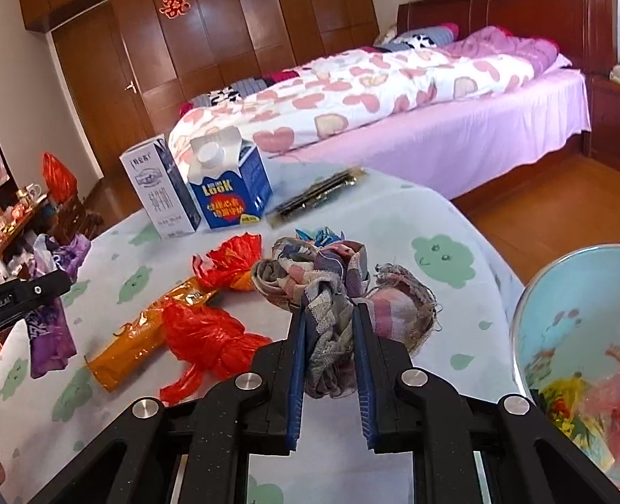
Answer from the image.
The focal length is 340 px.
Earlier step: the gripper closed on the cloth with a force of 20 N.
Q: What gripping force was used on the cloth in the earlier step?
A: 20 N
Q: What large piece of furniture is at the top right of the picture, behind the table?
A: A bed
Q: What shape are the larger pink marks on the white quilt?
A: They are heart-shaped.
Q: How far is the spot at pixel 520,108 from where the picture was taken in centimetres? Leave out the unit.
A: 107.3
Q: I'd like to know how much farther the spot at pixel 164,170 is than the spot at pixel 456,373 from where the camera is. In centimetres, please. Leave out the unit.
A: 20.3
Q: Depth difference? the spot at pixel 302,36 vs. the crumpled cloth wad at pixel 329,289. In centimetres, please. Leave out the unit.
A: 289.6
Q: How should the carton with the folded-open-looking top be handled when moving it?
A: Keep it upright and grip its sides gently, so it isn't crushed and nothing inside spills.
